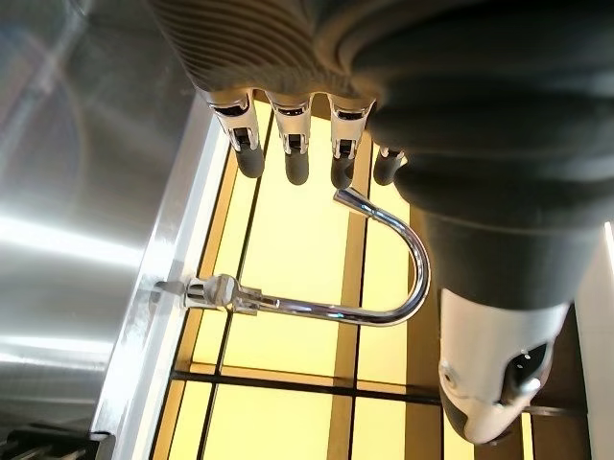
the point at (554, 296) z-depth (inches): 3
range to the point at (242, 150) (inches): 6
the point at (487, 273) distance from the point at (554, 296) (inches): 1
